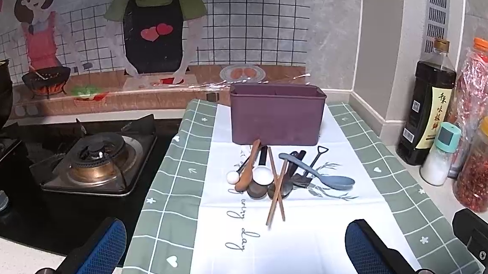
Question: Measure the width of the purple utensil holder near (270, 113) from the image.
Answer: Around 18.1 centimeters across.

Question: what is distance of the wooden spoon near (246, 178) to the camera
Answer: Maybe 42.4 centimeters.

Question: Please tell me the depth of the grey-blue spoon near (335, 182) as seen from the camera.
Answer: Roughly 41.8 centimeters from the viewpoint.

